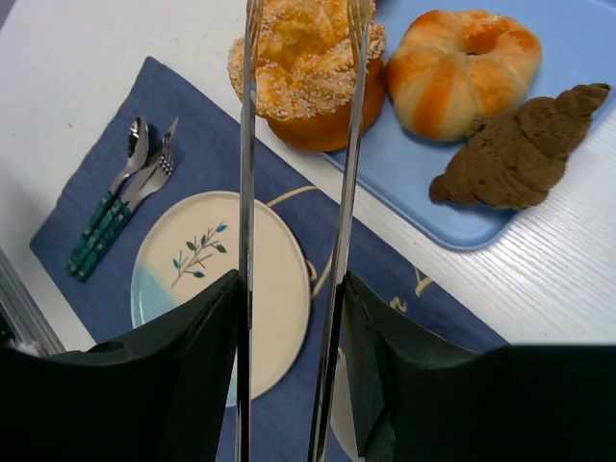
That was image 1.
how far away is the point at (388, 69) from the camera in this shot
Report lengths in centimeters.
30.6 centimeters
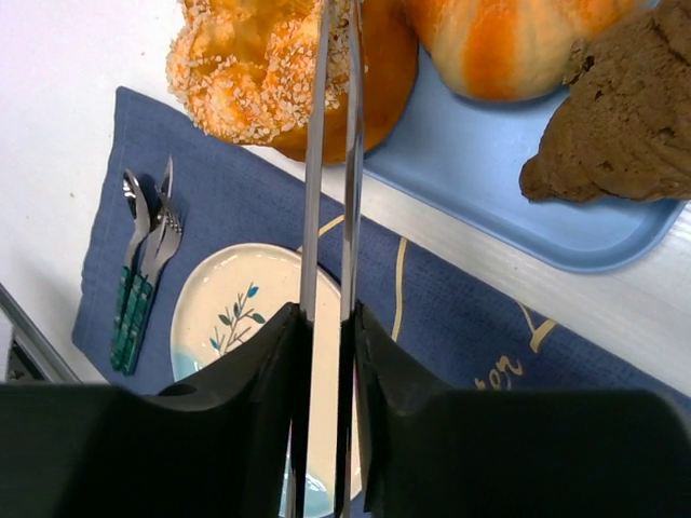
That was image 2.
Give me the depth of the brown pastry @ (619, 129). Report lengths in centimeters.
15.0 centimeters
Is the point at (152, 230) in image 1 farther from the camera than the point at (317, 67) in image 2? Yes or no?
yes
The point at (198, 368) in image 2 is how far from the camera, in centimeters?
36.6 centimeters
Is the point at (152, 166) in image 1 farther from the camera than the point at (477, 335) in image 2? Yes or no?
yes
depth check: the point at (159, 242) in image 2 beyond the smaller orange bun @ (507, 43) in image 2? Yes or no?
yes
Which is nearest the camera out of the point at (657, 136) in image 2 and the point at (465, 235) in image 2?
the point at (657, 136) in image 2
